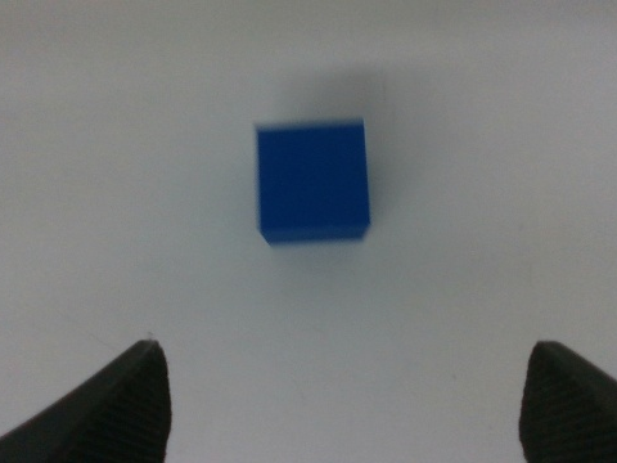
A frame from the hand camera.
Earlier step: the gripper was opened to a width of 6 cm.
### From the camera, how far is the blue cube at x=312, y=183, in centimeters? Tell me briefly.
Around 24.6 cm.

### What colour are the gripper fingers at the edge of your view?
Black

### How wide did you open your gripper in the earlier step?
I opened my gripper to 6 cm.

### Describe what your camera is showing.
A single blue block sits on a plain pale surface, with two dark gripper fingers visible at the lower corners.

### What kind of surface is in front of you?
A plain, light grey surface

